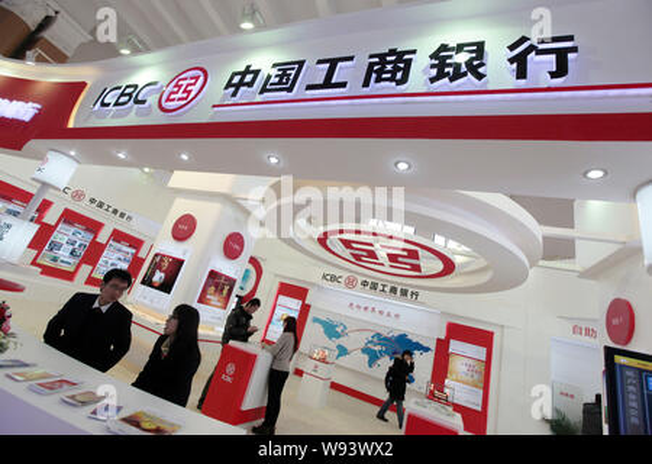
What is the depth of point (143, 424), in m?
1.417
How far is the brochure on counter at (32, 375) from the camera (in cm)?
158.7
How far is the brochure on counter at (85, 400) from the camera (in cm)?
148.9
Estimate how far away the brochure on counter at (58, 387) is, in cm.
153.5
